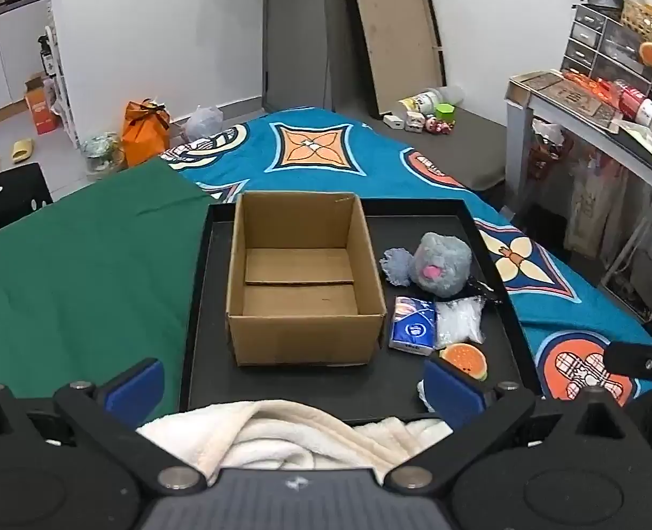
Please tell me the depth of the spot at pixel <272, 16> as seen from the camera. Round it. Spell it out.

sixty inches

Please tell me the depth of the spot at pixel <455, 122> as seen from the camera. Round it. Spell it out.

thirty-nine inches

Please tell me the depth of the spot at pixel <231, 443> as seen from the camera. Round it. Spell it out.

eleven inches

Please tell me the depth of the spot at pixel <626, 255> as seen from the camera. Round it. Spell it out.

twenty-nine inches

